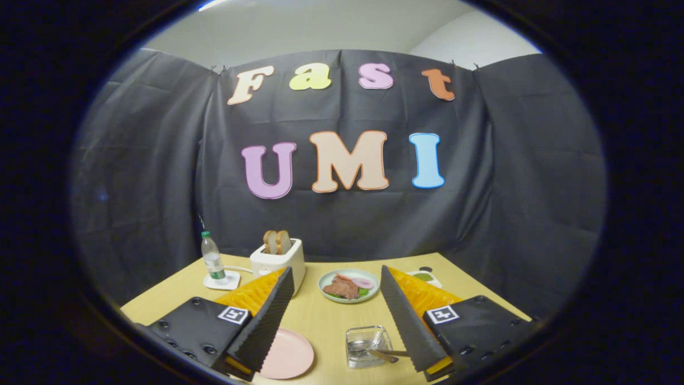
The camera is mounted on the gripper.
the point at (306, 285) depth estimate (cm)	54.6
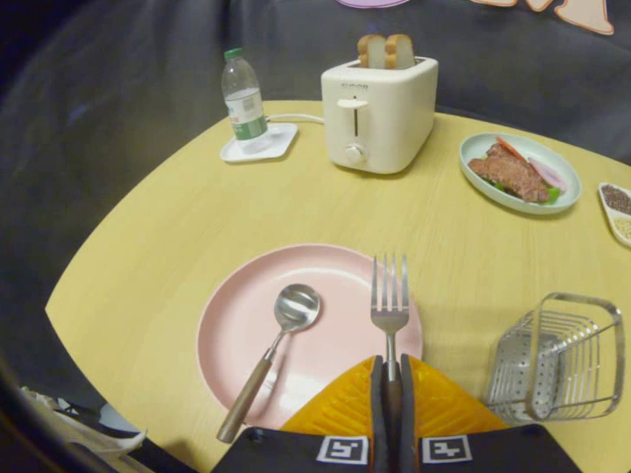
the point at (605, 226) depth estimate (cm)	25.2
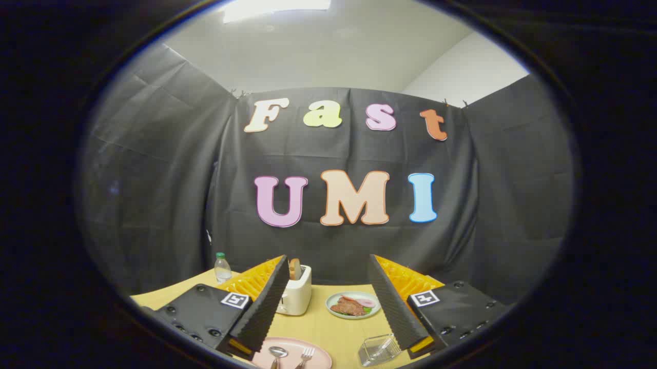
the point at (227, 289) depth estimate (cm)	7.1
